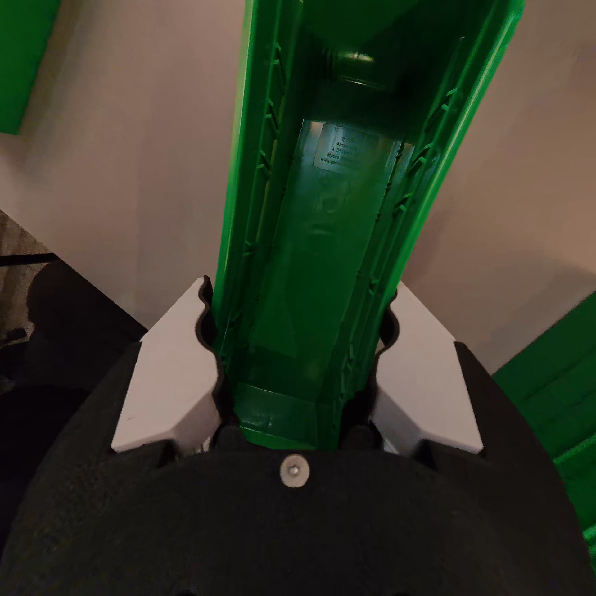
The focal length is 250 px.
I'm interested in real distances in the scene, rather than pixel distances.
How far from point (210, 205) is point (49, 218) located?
0.224 m

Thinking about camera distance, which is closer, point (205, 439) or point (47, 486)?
point (47, 486)

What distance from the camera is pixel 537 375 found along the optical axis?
0.198m

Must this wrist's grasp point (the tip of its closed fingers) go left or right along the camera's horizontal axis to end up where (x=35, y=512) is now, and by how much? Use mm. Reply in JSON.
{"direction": "left", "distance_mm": 50}

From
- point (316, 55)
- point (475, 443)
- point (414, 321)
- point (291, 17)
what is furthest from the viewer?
point (316, 55)

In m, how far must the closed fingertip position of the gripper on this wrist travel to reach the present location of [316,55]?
0.138

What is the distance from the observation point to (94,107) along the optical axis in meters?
0.265

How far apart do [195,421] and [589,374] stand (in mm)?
243

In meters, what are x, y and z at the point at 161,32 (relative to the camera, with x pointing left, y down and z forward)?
(0.128, -0.249, 0.234)

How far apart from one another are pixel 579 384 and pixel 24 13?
55.0 cm

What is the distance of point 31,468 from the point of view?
28.0 cm

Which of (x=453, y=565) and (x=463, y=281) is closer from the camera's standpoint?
(x=453, y=565)

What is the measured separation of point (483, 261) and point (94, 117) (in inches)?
16.50

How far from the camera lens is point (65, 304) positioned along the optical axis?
1.175 feet

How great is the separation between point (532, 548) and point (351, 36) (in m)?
0.219

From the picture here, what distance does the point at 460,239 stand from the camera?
0.223 m

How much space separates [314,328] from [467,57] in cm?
17.5

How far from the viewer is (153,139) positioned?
0.856 ft

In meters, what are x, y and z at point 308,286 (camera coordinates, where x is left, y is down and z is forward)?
(-0.009, -0.009, 0.203)

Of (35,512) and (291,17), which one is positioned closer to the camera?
(35,512)

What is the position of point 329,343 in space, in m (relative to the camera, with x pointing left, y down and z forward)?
(-0.026, 0.039, 0.211)

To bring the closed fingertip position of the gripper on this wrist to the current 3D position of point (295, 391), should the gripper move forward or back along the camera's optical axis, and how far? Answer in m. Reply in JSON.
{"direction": "forward", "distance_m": 0.071}

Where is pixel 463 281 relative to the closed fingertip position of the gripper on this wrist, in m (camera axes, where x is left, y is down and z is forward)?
(-0.152, 0.000, 0.078)

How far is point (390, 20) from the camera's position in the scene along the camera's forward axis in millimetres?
131

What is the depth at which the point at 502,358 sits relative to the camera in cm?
23.9

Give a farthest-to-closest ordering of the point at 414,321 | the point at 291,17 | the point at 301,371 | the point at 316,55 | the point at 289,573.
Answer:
1. the point at 301,371
2. the point at 316,55
3. the point at 291,17
4. the point at 414,321
5. the point at 289,573

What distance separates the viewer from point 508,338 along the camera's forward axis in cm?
23.4
